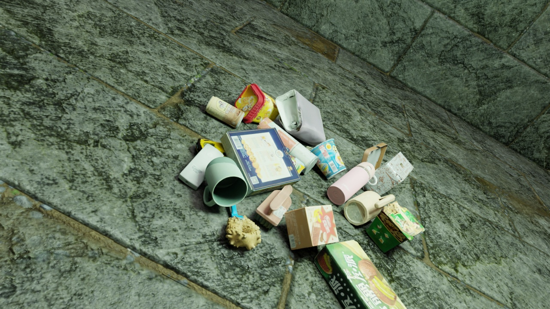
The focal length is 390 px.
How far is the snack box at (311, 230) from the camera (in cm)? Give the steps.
Opposite edges: (287, 231), (335, 222)
Real span ≈ 11.8 cm
Span in the image = √((335 − 287)² + (231 − 222)²) = 49 px
Distance from the camera = focal length × real span / span in the image = 390 × 11.8 / 49 = 93.9 cm
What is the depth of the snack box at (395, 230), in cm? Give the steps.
Opposite edges: (374, 243), (411, 212)
Real span ≈ 13.7 cm
Span in the image = √((411 − 374)² + (243 − 212)²) = 48 px
Distance from the camera = focal length × real span / span in the image = 390 × 13.7 / 48 = 111.3 cm
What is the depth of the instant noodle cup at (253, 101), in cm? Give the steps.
Opposite edges: (241, 92), (274, 119)
Real span ≈ 14.6 cm
Span in the image = √((274 − 241)² + (119 − 92)²) = 43 px
Distance from the camera = focal length × real span / span in the image = 390 × 14.6 / 43 = 132.4 cm
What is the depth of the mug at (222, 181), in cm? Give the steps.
Opposite edges: (225, 156), (225, 206)
Real span ≈ 11.8 cm
Span in the image = 206 − 156 = 50 px
Distance from the camera = focal length × real span / span in the image = 390 × 11.8 / 50 = 92.0 cm
